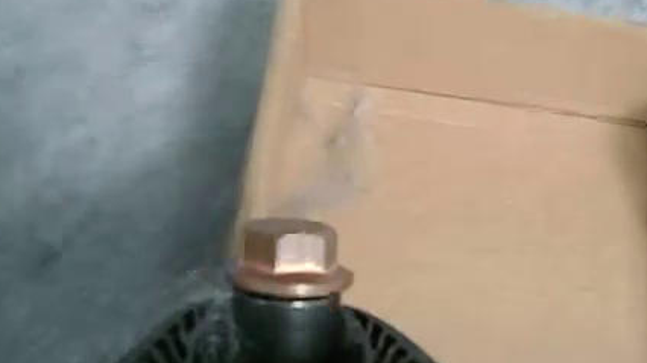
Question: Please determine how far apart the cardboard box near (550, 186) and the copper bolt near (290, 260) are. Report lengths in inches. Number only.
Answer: 6.6

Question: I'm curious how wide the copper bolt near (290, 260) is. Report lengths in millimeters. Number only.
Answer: 17

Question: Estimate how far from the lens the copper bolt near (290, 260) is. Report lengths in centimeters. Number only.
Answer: 11.2

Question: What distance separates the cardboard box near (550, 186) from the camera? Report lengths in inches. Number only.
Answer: 9.9

